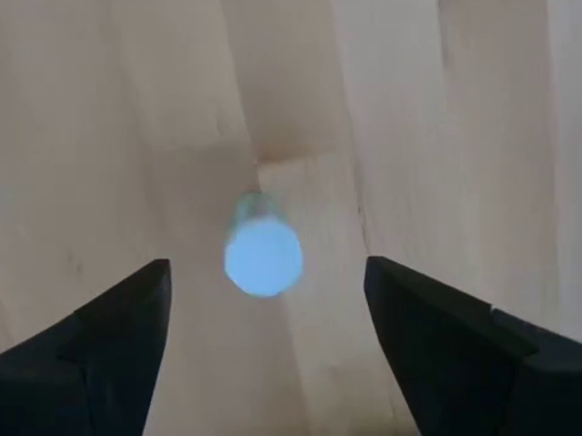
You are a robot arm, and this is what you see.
Question: Estimate depth: the small bottle. Use mm. A rough figure will do. Use a full sentence.
Answer: The range from the camera to the small bottle is 133 mm.

Question: How far laterally do the gripper fingers have to travel to be aligned with the small bottle? Use mm. A rough figure will do. Use a full sentence.
Answer: To line the gripper up with the small bottle, it needs to move 2 mm left.

